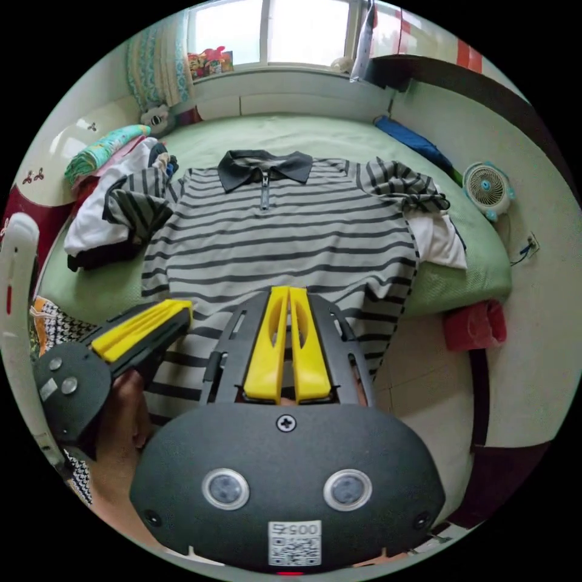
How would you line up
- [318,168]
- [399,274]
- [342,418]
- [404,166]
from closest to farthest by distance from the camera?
[342,418], [399,274], [404,166], [318,168]

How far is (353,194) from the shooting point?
0.319 m

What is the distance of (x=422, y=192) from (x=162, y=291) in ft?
1.945

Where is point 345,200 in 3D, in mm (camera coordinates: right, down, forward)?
(109, -199, 315)

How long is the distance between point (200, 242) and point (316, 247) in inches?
8.35

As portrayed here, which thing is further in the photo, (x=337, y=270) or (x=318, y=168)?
(x=318, y=168)

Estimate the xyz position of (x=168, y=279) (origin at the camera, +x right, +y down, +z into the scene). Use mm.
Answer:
(-216, -27, 246)

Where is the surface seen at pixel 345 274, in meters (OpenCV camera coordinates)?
(0.078, -0.031, 0.247)

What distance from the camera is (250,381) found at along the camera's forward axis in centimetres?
6.2

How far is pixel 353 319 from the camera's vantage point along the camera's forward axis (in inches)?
7.62

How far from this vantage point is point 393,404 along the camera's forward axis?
0.575m

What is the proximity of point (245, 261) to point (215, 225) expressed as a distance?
4.65 inches

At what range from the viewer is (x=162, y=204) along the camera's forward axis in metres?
0.264

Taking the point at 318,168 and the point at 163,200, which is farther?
the point at 318,168

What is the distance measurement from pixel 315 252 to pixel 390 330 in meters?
0.175

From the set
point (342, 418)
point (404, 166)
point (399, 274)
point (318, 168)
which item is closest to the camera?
point (342, 418)

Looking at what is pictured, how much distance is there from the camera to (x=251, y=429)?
42mm

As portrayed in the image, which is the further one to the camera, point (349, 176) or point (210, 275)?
point (349, 176)

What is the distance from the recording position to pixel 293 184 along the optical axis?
34.9cm

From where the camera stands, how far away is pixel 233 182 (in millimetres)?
349

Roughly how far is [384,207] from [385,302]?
0.650 ft

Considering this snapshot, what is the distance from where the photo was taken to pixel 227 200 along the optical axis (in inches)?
12.89

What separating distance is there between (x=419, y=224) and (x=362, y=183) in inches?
6.13
